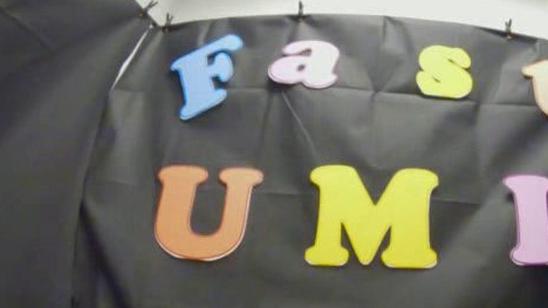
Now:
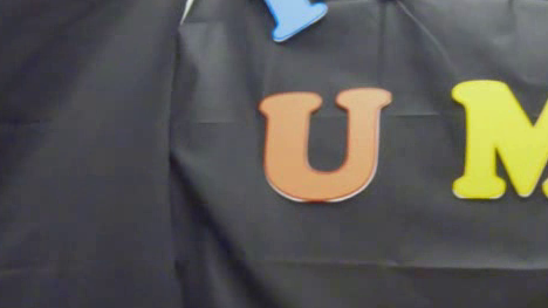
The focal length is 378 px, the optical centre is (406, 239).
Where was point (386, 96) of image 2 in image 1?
[259, 176]
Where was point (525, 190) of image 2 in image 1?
[365, 258]
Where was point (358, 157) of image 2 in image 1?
[230, 225]
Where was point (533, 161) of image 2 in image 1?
[373, 234]
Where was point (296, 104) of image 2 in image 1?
[187, 176]
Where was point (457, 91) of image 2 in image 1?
[314, 175]
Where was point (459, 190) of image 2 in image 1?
[310, 257]
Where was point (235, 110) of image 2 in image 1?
[139, 174]
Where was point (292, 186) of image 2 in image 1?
[174, 245]
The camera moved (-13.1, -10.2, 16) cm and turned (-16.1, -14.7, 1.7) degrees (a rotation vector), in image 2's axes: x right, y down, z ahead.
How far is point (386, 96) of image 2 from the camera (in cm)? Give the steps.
Same point in image 1: (259, 176)
Lens distortion: too large to triangulate
Depth ≈ 82.7 cm
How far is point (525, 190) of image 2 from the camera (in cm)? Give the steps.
Same point in image 1: (365, 258)
Lens distortion: too large to triangulate
Depth ≈ 81.9 cm
